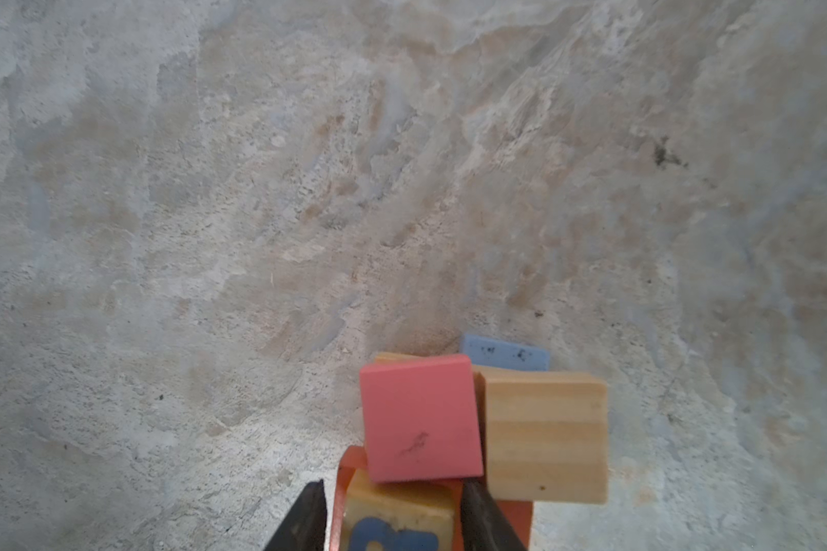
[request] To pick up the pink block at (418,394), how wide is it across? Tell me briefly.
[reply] Approximately 3.0cm.
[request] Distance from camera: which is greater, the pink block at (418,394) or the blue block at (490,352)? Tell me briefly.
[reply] The blue block lies farther out.
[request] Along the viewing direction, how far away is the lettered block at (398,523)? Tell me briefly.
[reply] I'd say 8.8cm.
